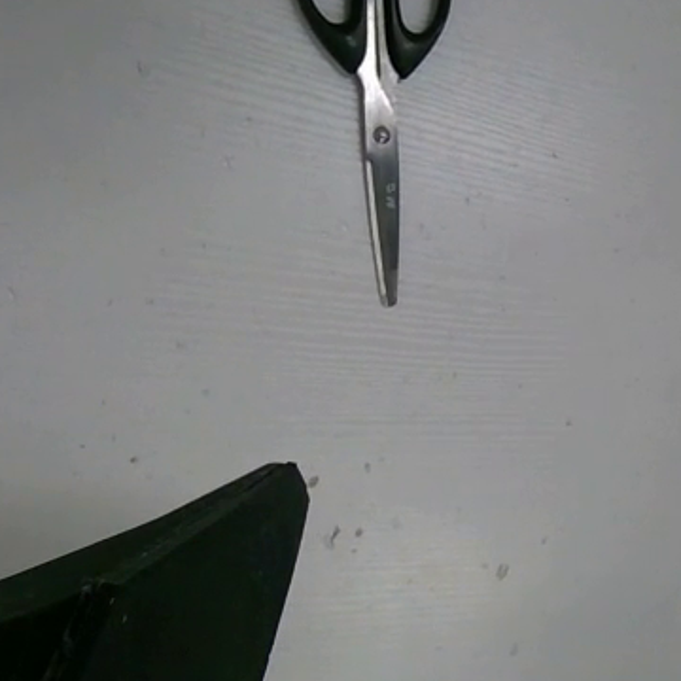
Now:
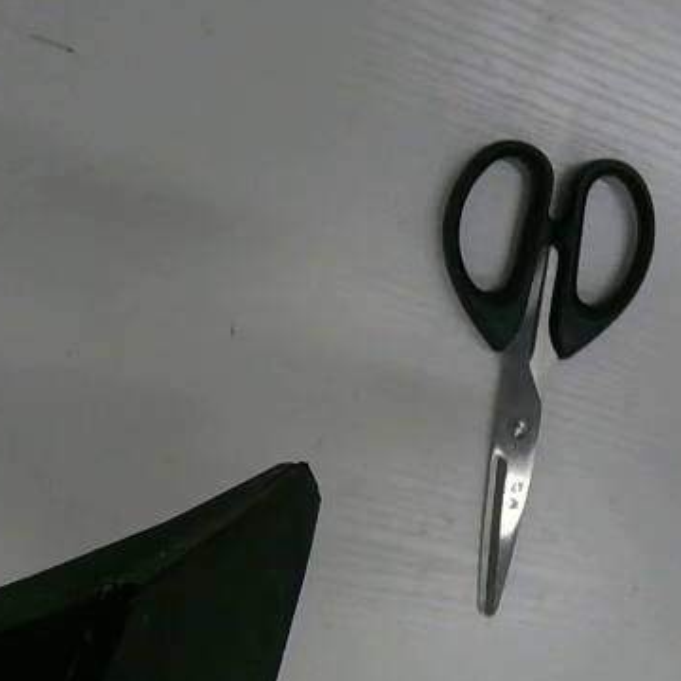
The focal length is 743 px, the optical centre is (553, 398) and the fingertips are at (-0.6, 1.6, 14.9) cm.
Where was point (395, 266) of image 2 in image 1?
[257, 5]
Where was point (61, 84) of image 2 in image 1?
out of view
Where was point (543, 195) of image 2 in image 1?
out of view
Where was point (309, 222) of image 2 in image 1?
out of view
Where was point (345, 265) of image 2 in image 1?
[219, 7]
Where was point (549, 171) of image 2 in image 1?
out of view
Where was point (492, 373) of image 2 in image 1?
[351, 93]
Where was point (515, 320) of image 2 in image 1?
[360, 47]
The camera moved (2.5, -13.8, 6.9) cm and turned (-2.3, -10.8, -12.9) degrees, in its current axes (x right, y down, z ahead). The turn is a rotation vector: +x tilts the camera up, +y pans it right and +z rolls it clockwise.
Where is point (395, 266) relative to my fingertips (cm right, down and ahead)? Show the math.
Match in image 1: (257, 5)
Lens distortion: small
With the camera's turn undone = (257, 5) rotated by (2.3, 10.8, 12.9) degrees = (498, -55)
Disparity in y = -55 - 266 = -321 px
Pixels from centre = -55 - 398 = -453 px
Depth = (focal length · move down - pixels from centre · move ahead) / disparity = (743 · (-13.8) - (-453) · 6.9) / (-321) = (-10253.4 - (-3125.7)) / (-321) = -7127.7 / (-321) = 22.2 cm
Right of the camera = (x - centre x) · depth / focal length = (395 - 553) · 22.2 / 743 = -4.7 cm
Down from the camera = (y - centre y) · depth / focal length = (266 - 398) · 22.2 / 743 = -3.9 cm
From the fingertips = (right, down, depth) - fingertips = (-4.7, -3.9, 22.2) - (-0.6, 1.6, 14.9) = (-4.1, -5.5, 7.3) cm
Between the fingers? no
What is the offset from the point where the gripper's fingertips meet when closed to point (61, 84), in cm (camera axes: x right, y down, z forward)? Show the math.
Match in image 1: out of view, so can't triangulate
Depth ≈ 18.4 cm
Right of the camera ≈ -12.4 cm
Down from the camera ≈ -7.9 cm
From the fingertips = (right, down, depth) - fingertips = (-12.4, -7.9, 18.4) - (-0.6, 1.6, 14.9) = (-11.8, -9.5, 3.5) cm
Between the fingers? no
